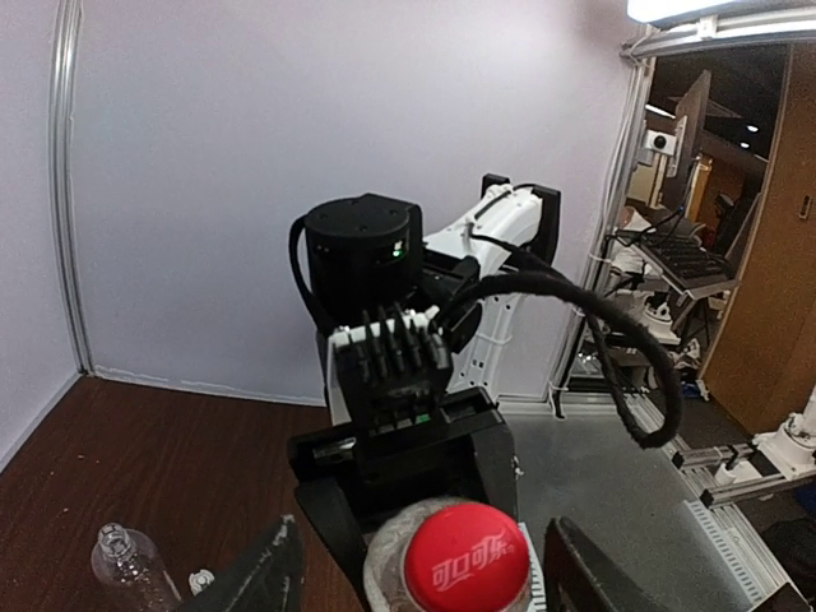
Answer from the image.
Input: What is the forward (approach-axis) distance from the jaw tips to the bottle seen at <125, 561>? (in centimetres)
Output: I'd say 9 centimeters.
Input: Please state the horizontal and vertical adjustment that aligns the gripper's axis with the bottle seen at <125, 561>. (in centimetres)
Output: Just 26 centimeters left and 22 centimeters down.
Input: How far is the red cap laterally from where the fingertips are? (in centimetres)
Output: Approximately 1 centimeter right.
